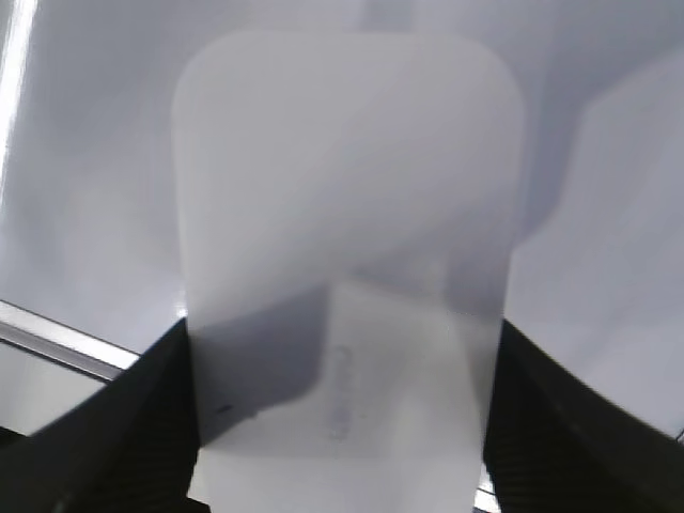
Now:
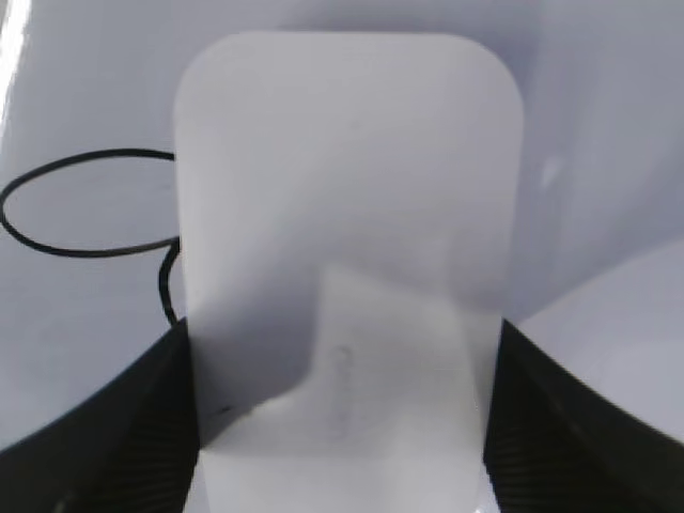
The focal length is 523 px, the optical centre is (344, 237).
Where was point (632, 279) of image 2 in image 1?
out of view
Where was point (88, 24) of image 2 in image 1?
out of view
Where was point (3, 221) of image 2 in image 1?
out of view
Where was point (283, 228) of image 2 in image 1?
out of view
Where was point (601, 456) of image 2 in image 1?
on the gripper
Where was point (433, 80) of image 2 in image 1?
out of view
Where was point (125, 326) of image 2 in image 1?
out of view
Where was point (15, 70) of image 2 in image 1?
out of view
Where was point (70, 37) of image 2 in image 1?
out of view
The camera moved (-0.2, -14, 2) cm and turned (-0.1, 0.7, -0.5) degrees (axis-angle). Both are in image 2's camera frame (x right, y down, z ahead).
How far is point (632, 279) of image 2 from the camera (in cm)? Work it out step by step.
In image 1: out of view, so can't triangulate
Depth by eye ≈ 13.1 cm
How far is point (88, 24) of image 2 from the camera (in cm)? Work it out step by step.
In image 1: out of view, so can't triangulate
Depth by eye ≈ 12.0 cm
